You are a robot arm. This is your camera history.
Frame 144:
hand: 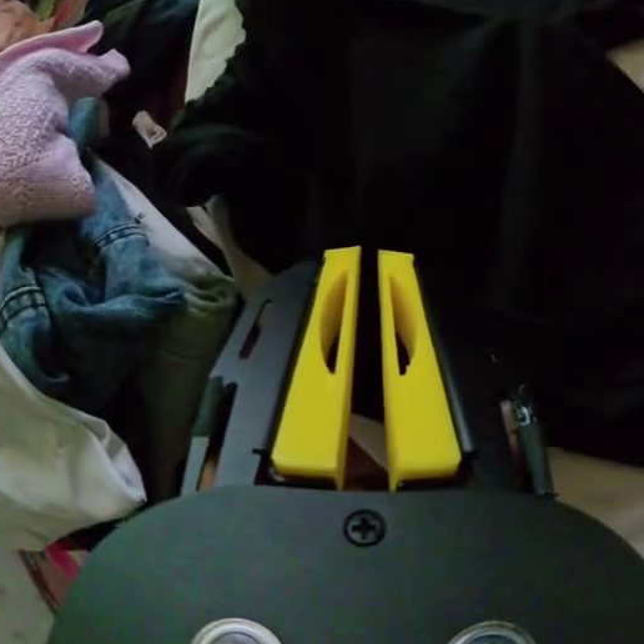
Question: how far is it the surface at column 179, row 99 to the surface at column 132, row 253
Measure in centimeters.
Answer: 33.9 centimeters.

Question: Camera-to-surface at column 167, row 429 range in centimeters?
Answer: 28.0 centimeters.

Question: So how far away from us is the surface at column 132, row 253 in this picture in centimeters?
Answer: 24.1 centimeters.

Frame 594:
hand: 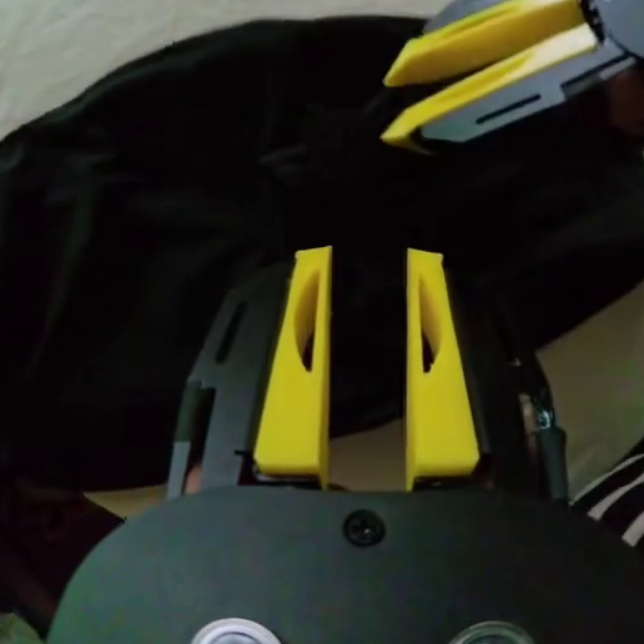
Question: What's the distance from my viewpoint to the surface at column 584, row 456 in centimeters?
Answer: 28.2 centimeters.

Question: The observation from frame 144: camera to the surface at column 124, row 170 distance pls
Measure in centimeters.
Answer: 34.8 centimeters.

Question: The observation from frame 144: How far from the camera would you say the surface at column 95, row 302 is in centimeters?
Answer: 22.1 centimeters.

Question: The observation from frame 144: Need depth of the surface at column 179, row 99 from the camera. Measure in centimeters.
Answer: 43.0 centimeters.

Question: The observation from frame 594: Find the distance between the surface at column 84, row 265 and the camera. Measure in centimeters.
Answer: 21.8 centimeters.

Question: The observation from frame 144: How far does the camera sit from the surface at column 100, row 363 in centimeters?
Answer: 21.2 centimeters.

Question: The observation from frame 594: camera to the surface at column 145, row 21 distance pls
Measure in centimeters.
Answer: 21.6 centimeters.

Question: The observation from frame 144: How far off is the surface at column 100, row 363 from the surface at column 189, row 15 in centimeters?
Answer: 52.6 centimeters.

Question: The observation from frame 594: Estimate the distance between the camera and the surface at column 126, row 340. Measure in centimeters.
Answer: 23.4 centimeters.

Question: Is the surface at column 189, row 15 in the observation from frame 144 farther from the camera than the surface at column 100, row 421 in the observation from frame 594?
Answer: Yep.

